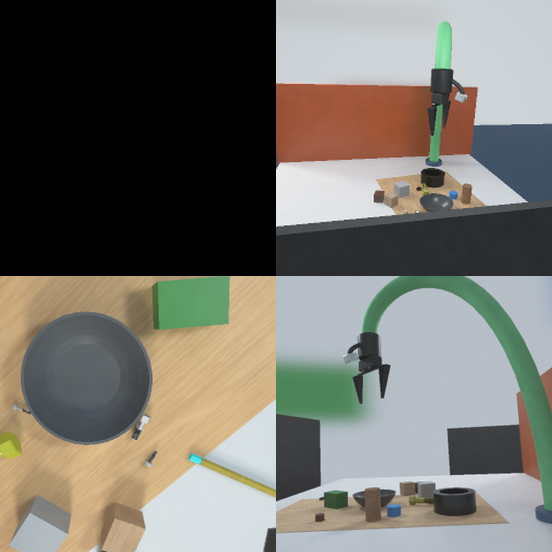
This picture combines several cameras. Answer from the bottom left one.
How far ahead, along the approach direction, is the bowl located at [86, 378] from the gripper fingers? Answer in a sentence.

Moving straight along its axis, the tool tip reaches the level of the bowl located at [86, 378] after 30.6 centimeters.

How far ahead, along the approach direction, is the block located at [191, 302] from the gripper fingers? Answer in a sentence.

Moving straight along its axis, the tool tip reaches the level of the block located at [191, 302] after 26.7 centimeters.

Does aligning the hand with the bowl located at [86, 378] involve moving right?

No

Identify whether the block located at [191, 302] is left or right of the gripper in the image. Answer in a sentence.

With respect to the fingers, the block located at [191, 302] is located on the right.

